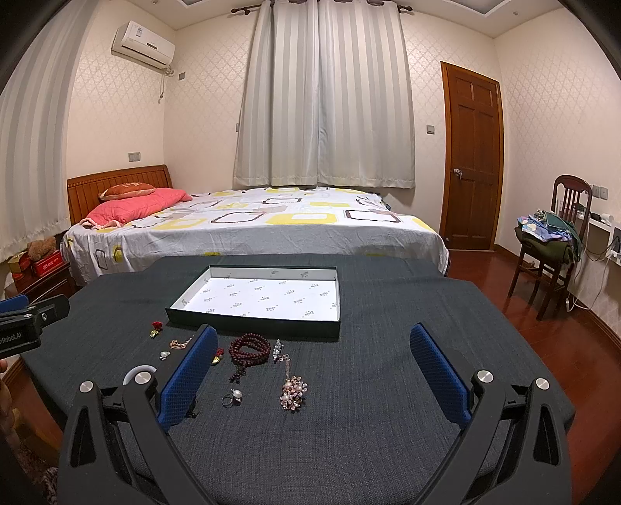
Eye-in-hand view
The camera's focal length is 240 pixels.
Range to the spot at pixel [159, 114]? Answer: 1.78 m
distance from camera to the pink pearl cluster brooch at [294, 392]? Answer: 0.26 m
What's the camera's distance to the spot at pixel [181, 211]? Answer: 1.25 m
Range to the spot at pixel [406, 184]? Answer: 2.01 m
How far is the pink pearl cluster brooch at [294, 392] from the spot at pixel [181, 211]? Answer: 1.33 m
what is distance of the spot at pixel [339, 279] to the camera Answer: 0.60 m
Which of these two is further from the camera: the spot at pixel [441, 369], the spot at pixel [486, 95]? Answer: the spot at pixel [486, 95]
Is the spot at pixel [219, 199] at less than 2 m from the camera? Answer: yep
